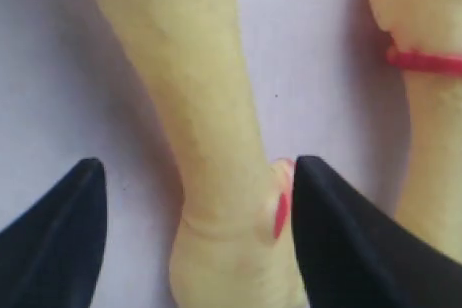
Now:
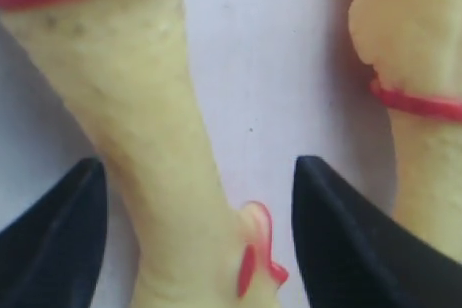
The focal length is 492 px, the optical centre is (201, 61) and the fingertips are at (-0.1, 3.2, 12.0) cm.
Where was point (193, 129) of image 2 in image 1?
[239, 76]
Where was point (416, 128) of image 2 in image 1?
[431, 86]
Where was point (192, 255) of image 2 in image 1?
[234, 196]
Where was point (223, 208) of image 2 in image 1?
[261, 155]
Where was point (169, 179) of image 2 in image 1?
[218, 120]
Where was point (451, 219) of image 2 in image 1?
out of view
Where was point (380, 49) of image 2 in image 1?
[398, 14]
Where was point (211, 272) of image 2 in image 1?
[252, 213]
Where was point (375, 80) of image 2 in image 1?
[392, 47]
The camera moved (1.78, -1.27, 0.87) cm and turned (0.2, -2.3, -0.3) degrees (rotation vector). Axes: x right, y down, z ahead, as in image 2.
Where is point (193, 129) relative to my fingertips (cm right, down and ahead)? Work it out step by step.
Same point in image 1: (239, 76)
Lens distortion: small
Without the rotation = (239, 76) rotated by (-0.2, 2.3, 0.3) degrees = (259, 78)
Disparity in x = 259 - 193 = 66 px
Pixels from centre = 259 - 201 = 58 px
Depth = (focal length × move right - pixels from centre × move ahead) / disparity = (492 × 1.78 - 58 × 0.87) / 66 = (875.76 - 50.46) / 66 = 825.3 / 66 = 12.5 cm
Right of the camera = (x - centre x) × depth / focal length = (193 - 201) × 12.5 / 492 = -0.2 cm
Down from the camera = (y - centre y) × depth / focal length = (129 - 61) × 12.5 / 492 = 1.7 cm
Offset = (right, down, depth) - fingertips = (-0.2, 1.7, 12.5) - (-0.1, 3.2, 12.0) = (-0.1, -1.5, 0.5) cm
Between the fingers? maybe
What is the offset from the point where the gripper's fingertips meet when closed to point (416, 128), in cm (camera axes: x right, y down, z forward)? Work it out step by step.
Same point in image 1: (431, 86)
Lens distortion: small
Without the rotation = (431, 86) rotated by (-0.2, 2.3, 0.3) degrees = (455, 90)
Disparity in x = 455 - 416 = 39 px
Pixels from centre = 455 - 201 = 254 px
Depth = (focal length × move right - pixels from centre × move ahead) / disparity = (492 × 1.78 - 254 × 0.87) / 39 = (875.76 - 220.98) / 39 = 654.78 / 39 = 16.8 cm
Right of the camera = (x - centre x) × depth / focal length = (416 - 201) × 16.8 / 492 = 7.3 cm
Down from the camera = (y - centre y) × depth / focal length = (128 - 61) × 16.8 / 492 = 2.3 cm
Offset = (right, down, depth) - fingertips = (7.3, 2.3, 16.8) - (-0.1, 3.2, 12.0) = (7.4, -0.9, 4.8) cm
Between the fingers? no
